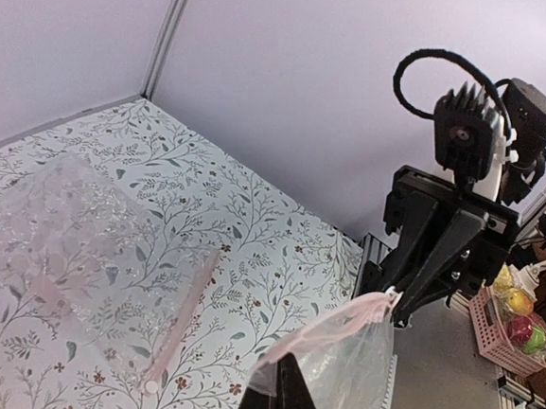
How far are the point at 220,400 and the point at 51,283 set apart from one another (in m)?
0.273

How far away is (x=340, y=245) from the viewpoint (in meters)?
0.727

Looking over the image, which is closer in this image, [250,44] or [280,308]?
[280,308]

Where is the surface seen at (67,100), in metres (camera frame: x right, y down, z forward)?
(-0.457, -0.229, 0.593)

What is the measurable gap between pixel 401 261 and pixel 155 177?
21.08 inches

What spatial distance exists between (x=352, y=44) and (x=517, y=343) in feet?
2.627

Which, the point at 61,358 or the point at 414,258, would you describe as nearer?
the point at 414,258

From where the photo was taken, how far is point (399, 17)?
1.845 feet

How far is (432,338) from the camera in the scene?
0.629 metres

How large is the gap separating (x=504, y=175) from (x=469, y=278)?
11.0 centimetres

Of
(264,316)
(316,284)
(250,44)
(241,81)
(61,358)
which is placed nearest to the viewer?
(61,358)

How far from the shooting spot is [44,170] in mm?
474

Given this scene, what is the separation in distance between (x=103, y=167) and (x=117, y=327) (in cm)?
32.2

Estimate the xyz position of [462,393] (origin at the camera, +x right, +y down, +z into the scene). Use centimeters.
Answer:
(41.0, 41.1, 53.6)

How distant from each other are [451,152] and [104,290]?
1.416 ft

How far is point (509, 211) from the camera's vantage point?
175 millimetres

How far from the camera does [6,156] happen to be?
44.5 cm

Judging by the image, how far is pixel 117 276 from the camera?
1.375ft

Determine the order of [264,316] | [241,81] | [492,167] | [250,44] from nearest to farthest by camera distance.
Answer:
[492,167]
[264,316]
[250,44]
[241,81]

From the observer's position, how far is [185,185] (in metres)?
0.633

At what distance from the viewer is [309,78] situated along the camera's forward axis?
694 millimetres

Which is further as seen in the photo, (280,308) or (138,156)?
(138,156)

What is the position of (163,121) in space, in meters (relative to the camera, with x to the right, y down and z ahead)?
(-0.277, -0.208, 0.765)
